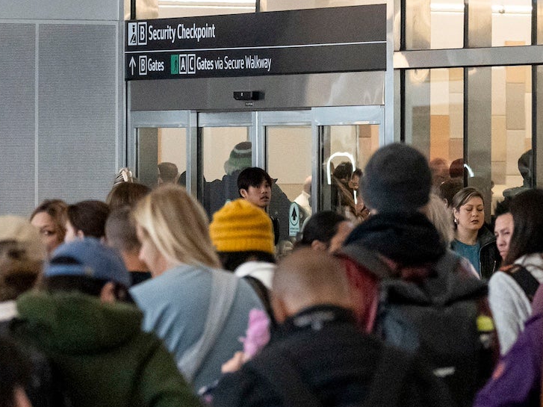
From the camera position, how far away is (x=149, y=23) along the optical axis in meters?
28.8

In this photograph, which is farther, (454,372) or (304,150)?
(304,150)

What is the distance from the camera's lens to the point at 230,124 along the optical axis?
91.3 ft

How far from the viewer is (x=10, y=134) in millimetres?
28400

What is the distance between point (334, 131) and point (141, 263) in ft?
51.0

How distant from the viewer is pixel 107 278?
769cm

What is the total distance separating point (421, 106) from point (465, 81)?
60 centimetres

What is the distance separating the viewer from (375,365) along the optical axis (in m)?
6.12

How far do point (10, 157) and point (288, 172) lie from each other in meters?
2.90

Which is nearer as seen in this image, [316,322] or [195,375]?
[316,322]

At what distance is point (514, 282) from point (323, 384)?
4261 mm

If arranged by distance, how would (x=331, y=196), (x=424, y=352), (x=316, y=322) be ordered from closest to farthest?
(x=316, y=322) → (x=424, y=352) → (x=331, y=196)

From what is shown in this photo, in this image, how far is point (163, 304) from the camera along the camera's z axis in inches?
345

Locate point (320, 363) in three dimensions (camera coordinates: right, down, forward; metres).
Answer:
(0.10, 0.32, 6.09)

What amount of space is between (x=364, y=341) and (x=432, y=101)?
18.7 meters

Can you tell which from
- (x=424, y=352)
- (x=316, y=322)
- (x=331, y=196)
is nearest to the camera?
(x=316, y=322)

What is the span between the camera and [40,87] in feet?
94.6

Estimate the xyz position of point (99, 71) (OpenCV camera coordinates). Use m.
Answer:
(-1.64, -1.26, 29.38)

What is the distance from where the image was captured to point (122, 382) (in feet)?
23.7

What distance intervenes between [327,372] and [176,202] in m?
3.19

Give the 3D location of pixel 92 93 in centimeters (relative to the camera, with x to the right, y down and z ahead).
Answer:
(-171, -105, 2934)

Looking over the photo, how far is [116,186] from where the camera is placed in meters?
12.7

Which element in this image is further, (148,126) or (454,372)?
(148,126)
